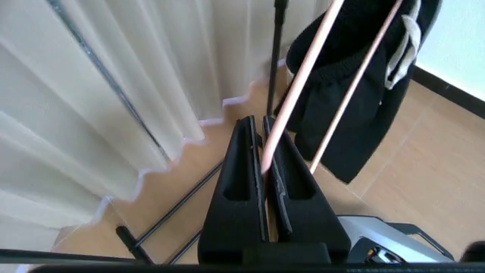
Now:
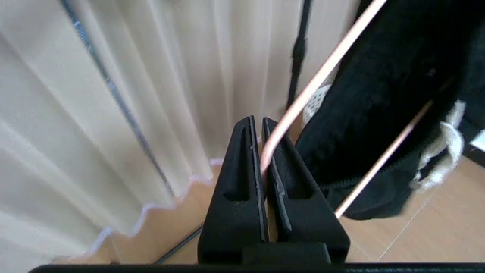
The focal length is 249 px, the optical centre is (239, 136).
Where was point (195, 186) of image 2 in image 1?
[188, 148]
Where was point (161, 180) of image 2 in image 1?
[153, 145]
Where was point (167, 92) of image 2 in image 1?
[149, 53]
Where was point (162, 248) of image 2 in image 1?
[164, 208]
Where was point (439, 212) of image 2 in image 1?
[416, 149]
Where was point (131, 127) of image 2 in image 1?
[116, 93]
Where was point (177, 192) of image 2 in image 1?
[171, 156]
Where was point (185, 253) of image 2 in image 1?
[186, 211]
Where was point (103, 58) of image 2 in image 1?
[74, 20]
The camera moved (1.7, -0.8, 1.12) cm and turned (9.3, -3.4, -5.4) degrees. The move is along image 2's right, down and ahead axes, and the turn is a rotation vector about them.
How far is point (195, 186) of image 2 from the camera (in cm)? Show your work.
Same point in image 1: (188, 148)
Lens distortion: small
Corrected for the turn = (188, 148) rotated by (-9.3, 3.4, 5.4) degrees = (200, 185)
Disparity in x = 200 - 195 = 5 px, too small to triangulate
Depth ≈ 125.8 cm
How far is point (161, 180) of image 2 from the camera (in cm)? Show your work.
Same point in image 1: (153, 145)
Lens distortion: small
Corrected for the turn = (153, 145) rotated by (-9.3, 3.4, 5.4) degrees = (166, 178)
Disparity in x = 166 - 161 = 5 px, too small to triangulate
Depth ≈ 103.0 cm
